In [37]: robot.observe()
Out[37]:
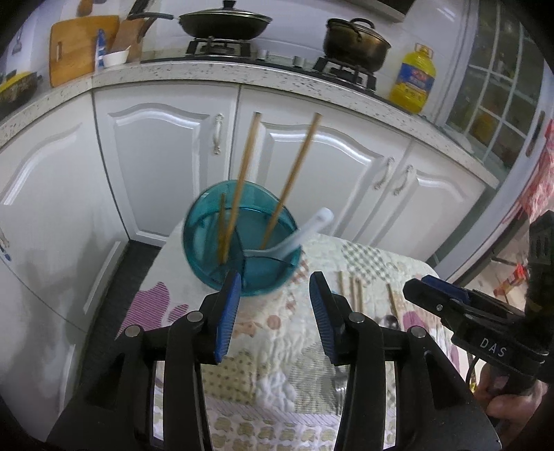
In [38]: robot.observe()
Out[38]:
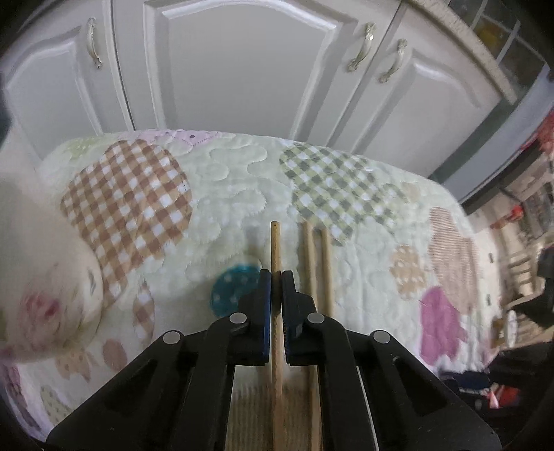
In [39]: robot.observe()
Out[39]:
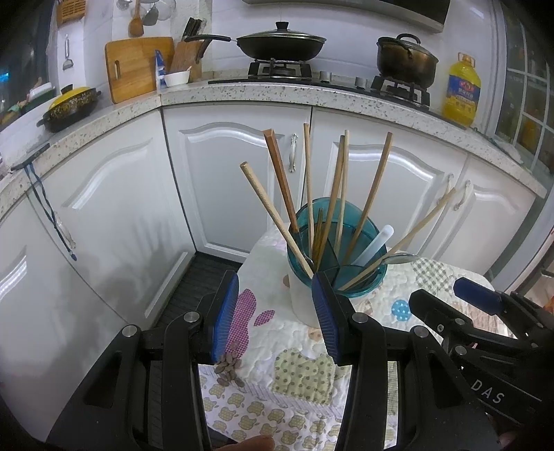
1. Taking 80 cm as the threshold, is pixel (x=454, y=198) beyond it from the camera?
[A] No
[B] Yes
A
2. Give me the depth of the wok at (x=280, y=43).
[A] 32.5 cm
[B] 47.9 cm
B
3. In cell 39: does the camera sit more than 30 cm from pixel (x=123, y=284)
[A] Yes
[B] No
A
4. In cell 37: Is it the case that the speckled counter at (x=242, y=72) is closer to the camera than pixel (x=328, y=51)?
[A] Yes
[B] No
A
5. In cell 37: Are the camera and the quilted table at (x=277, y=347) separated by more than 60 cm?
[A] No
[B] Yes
A
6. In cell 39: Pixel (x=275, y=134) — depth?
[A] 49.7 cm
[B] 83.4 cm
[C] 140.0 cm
A
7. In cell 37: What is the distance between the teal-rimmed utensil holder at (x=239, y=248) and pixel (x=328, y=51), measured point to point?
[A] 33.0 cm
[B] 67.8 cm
B
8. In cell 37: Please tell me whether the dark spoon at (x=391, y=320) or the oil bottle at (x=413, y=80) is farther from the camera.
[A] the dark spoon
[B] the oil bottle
B
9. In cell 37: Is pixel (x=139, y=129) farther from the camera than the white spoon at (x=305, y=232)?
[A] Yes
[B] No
A
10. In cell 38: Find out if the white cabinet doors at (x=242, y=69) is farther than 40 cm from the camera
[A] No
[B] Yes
A
